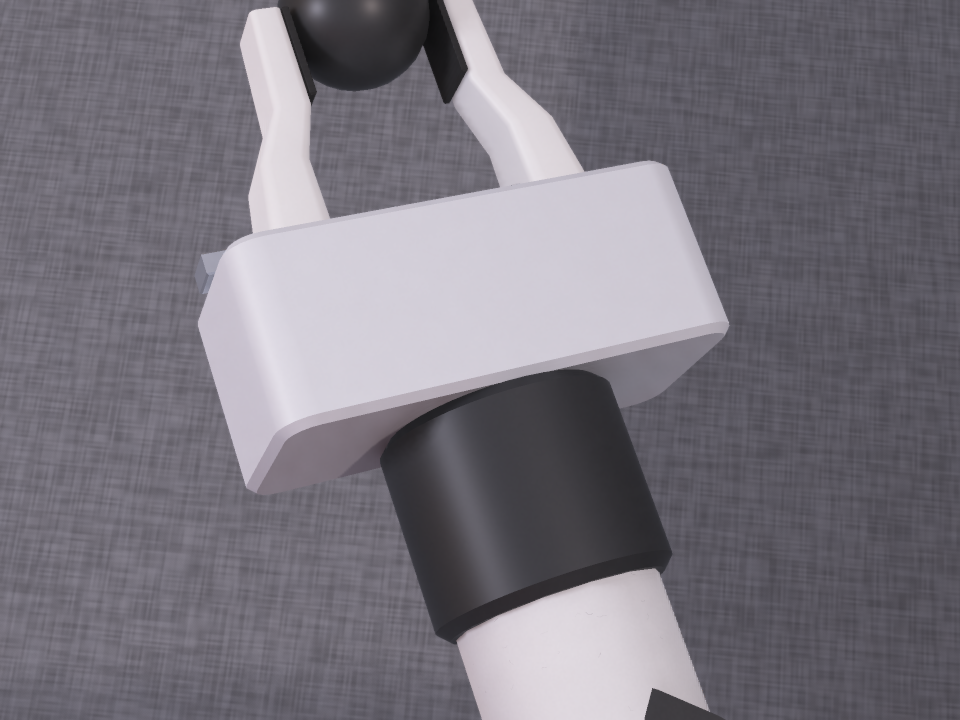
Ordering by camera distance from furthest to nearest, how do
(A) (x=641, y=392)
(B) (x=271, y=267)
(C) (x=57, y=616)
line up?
(C) (x=57, y=616) > (A) (x=641, y=392) > (B) (x=271, y=267)

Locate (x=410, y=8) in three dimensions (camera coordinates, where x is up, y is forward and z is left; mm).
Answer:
(93, 438, 18)

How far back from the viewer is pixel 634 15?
149.1 cm

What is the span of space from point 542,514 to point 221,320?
9.2cm

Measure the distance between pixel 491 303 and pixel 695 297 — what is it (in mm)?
54

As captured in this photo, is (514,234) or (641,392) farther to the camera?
(641,392)

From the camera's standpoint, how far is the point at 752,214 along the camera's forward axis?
4.675 ft

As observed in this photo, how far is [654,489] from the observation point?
52.79 inches

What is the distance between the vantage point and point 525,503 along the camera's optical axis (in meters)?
0.382

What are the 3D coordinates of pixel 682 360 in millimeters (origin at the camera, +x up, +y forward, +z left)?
(0, 432, -53)

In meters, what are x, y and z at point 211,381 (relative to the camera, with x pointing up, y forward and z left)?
(-0.018, 1.369, 0.222)

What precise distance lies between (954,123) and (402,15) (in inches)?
43.94

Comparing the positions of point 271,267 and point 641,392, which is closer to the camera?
point 271,267

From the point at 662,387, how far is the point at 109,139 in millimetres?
1076

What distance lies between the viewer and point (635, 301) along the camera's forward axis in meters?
0.410

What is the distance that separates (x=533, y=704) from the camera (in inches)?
14.88

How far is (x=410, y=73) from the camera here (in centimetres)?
146.9

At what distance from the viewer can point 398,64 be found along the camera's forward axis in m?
0.444

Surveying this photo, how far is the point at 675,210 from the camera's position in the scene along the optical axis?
1.390 feet

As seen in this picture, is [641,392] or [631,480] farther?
[641,392]

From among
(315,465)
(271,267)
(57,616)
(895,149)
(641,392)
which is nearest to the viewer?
(271,267)

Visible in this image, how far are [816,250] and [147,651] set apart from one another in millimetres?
645

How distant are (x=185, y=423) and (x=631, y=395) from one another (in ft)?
3.115
